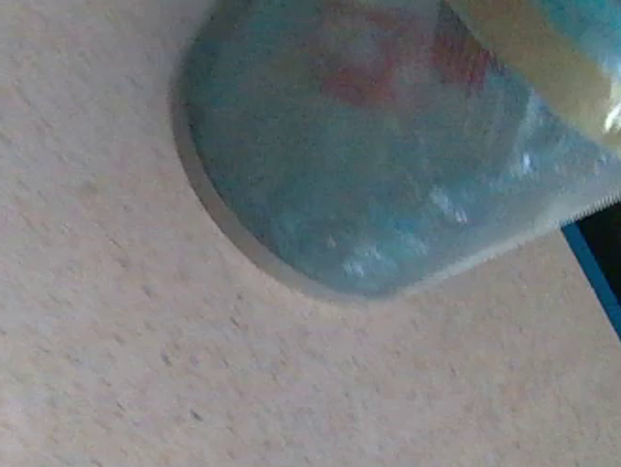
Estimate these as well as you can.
> How much is the distance from the spot at pixel (x=482, y=221) to the spot at pixel (x=405, y=181) (m)? Leave out the unit.
0.046
> How much is the distance from the spot at pixel (x=524, y=34) to the spot at pixel (x=236, y=260) (m)? Leave out the unit.
0.203
> How much is the distance from the spot at pixel (x=373, y=339) to the spot at pixel (x=612, y=185) (m)? Leave out the unit.
0.173
> I want to know how far the spot at pixel (x=405, y=181) is from the camera. Give it in m. Leave out the unit.
0.346
> camera to the spot at pixel (x=373, y=339) distance pls
Give it in m. Leave out the unit.
0.444
